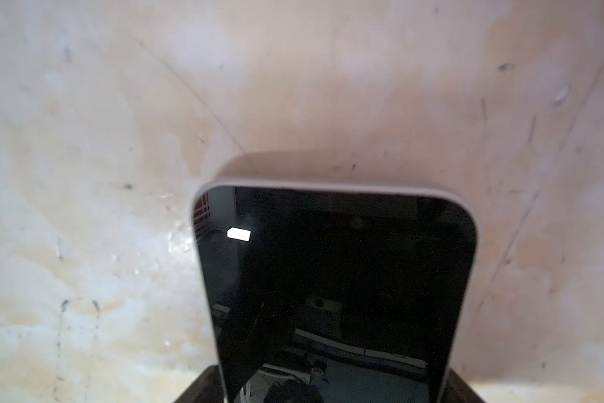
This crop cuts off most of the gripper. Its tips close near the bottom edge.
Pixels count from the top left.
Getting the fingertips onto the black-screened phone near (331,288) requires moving 0 cm to the right, 4 cm up and 0 cm forward.
